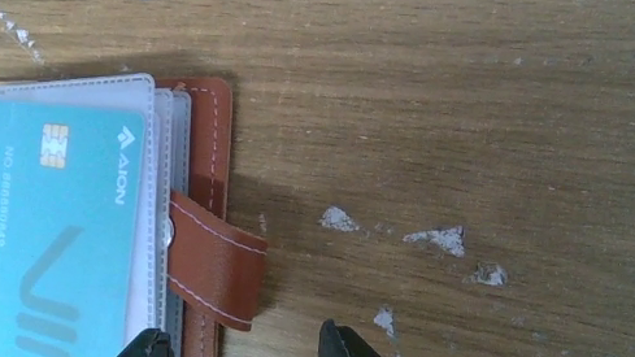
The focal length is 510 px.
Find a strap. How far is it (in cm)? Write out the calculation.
Pixel: (214, 258)
Opposite edges: (187, 301), (230, 226)
Size in pixels = √((230 - 187)² + (301 - 226)²) = 86 px
Physical size ≈ 2.1 cm
Distance = focal length × physical size / size in pixels = 510 × 2.1 / 86 = 12.5 cm
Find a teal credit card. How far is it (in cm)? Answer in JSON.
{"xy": [59, 168], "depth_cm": 12.8}
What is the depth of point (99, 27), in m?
0.144
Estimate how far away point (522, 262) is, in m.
0.111
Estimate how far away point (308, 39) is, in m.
0.126
